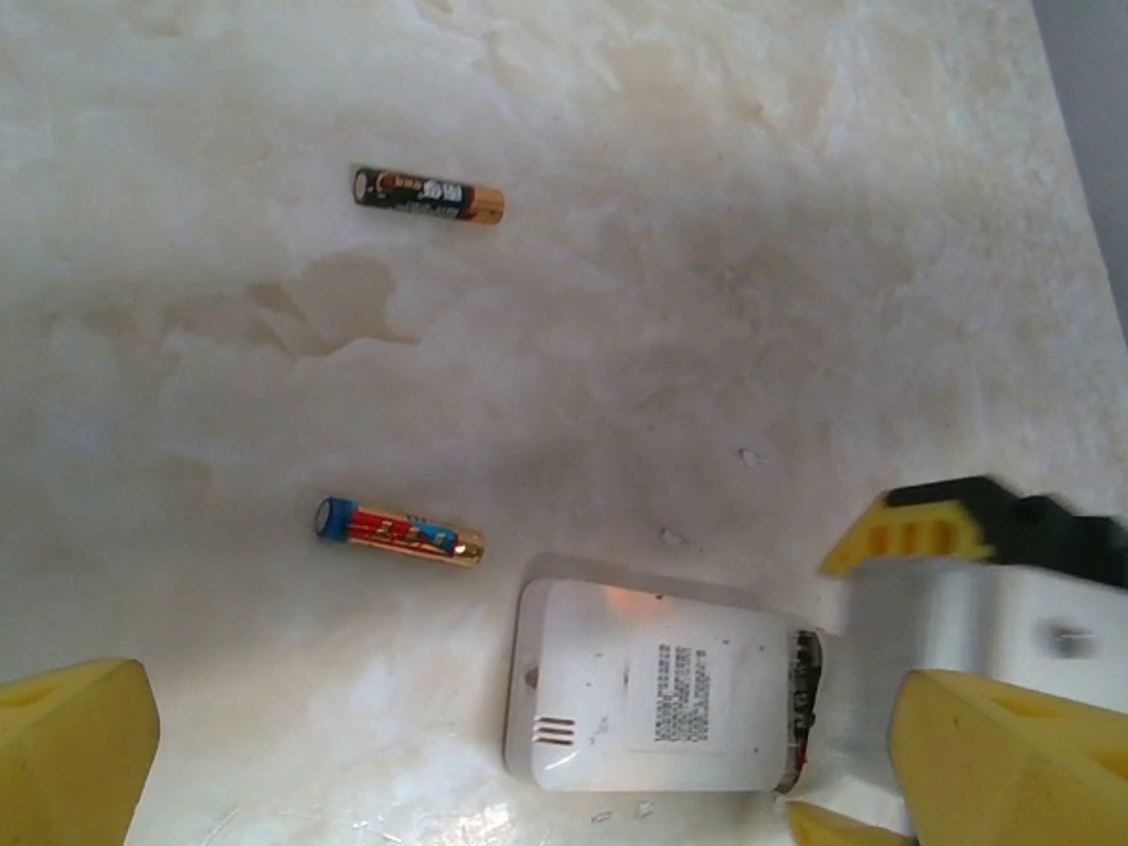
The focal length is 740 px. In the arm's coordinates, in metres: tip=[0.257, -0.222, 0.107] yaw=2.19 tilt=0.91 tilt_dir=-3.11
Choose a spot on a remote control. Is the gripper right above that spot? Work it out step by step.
Remote control: pixel (661, 686)
Where the gripper would land: (282, 670)
Offset right in the picture: about 0.100 m
Offset up in the picture: about -0.006 m
Picture right, in the arm's axes = (cos(yaw), sin(yaw)) = (cos(2.19), sin(2.19)) = (-0.580, 0.814)
Picture up, in the arm's axes = (-sin(yaw), cos(yaw)) = (-0.814, -0.580)
Move = offset right * picture right + offset up * picture up = 0.100 * (-0.580, 0.814) + (-0.006) * (-0.814, -0.580) = (-0.053, 0.085) m
New position = tip + move = (0.257, -0.222) + (-0.053, 0.085) = (0.204, -0.137) m
Length of the move = sqrt((-0.053)^2 + 0.085^2) = 0.100 m
Lined up (within 0.02 m)? 0.100 >= 0.02, so no
